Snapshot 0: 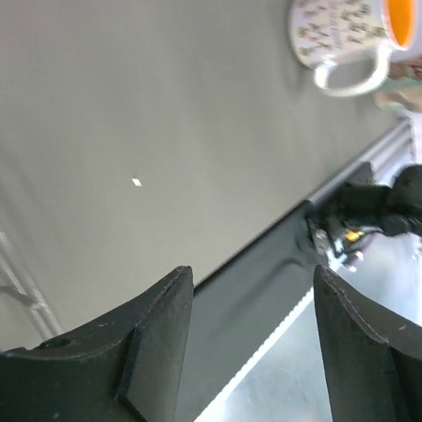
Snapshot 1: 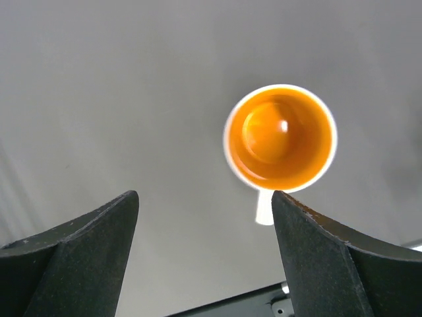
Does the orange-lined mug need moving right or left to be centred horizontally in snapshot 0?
left
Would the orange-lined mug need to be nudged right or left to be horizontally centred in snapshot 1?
left
